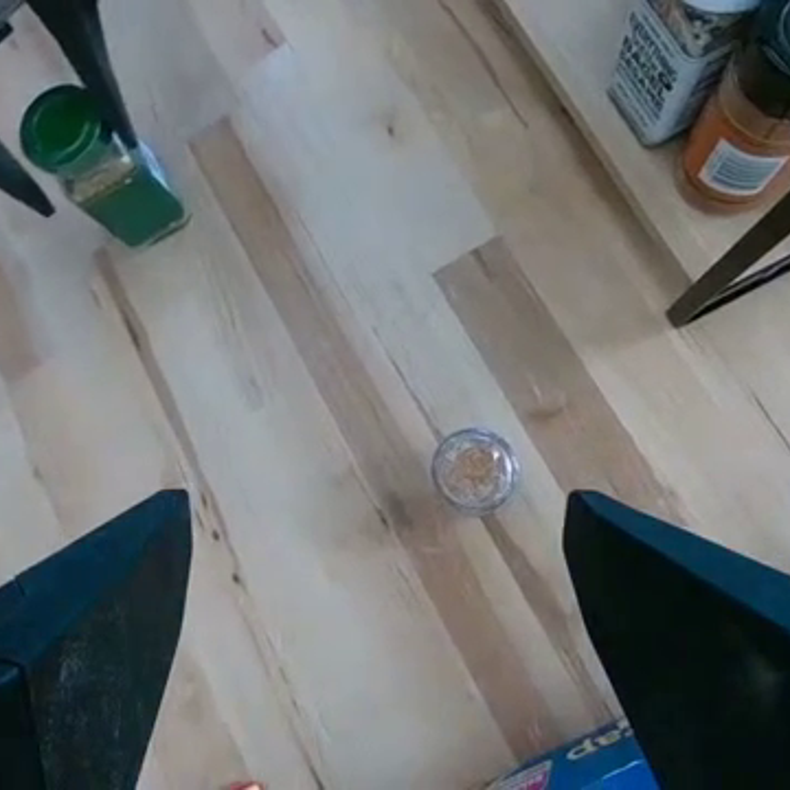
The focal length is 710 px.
Input: What's the biggest dimension of the green-lidded jar?
Output: approximately 0.107 m
Input: What's the distance to the green-lidded jar from the camera position?
Output: approximately 0.366 m
